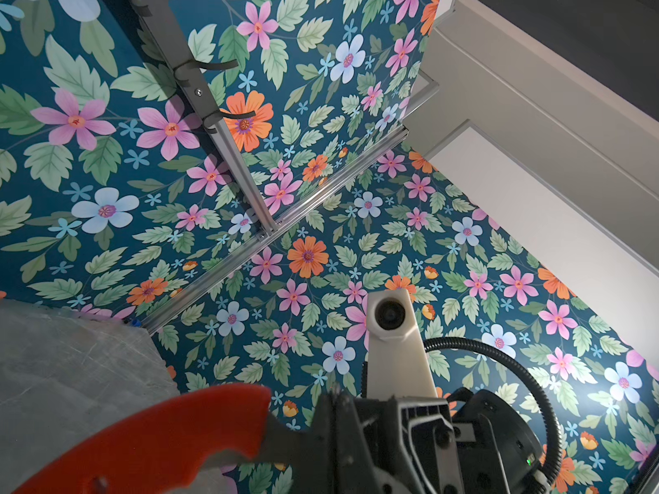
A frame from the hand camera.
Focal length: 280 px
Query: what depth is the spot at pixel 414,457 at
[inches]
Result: approximately 2.9 inches
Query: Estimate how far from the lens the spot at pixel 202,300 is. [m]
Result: approximately 0.777 metres
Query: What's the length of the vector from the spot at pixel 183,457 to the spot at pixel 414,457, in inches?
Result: approximately 2.9 inches
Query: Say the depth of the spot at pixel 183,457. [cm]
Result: approximately 9.1 centimetres
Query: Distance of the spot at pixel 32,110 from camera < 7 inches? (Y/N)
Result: N
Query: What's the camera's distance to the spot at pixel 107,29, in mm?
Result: approximately 310 millimetres
